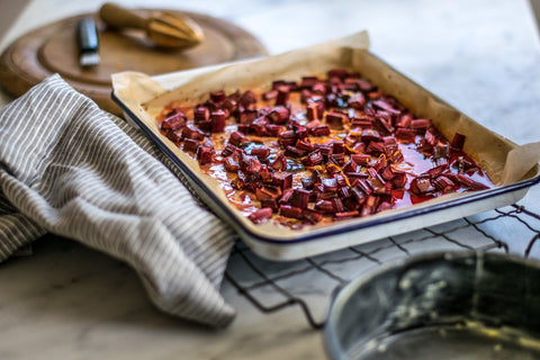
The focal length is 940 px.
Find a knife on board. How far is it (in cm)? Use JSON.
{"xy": [88, 43], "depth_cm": 164.8}
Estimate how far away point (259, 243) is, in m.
1.161
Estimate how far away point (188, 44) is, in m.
1.677
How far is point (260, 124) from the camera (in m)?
1.449
